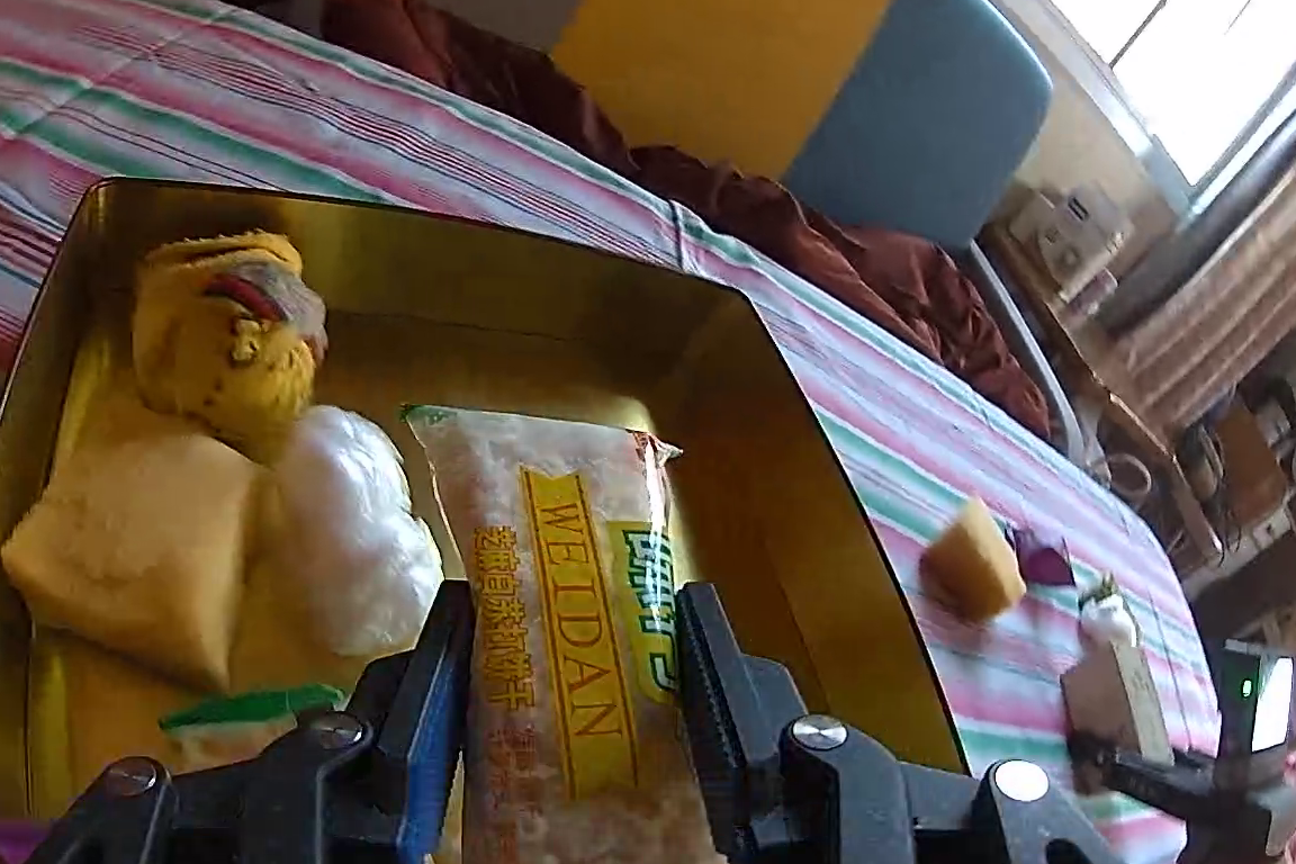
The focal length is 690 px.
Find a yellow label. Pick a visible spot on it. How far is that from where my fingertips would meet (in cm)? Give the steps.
Where the fingertips would meet: pixel (573, 592), depth ≈ 13.1 cm
Yellow label: pixel (592, 703), depth ≈ 9.6 cm
Forward = object depth − fingertip depth = 9.6 − 13.1 = -3.5 cm
Right of the fingertips ≈ 0.3 cm
Down from the fingertips ≈ 0.8 cm
Distance = √(forward² + right² + down²) = √((-3.5)² + 0.3² + 0.8²) = 3.6 cm
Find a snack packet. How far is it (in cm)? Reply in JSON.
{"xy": [586, 826], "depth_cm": 8.6}
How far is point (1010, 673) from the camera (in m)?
0.33
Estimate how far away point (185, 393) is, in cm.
17.3
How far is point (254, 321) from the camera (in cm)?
17.1
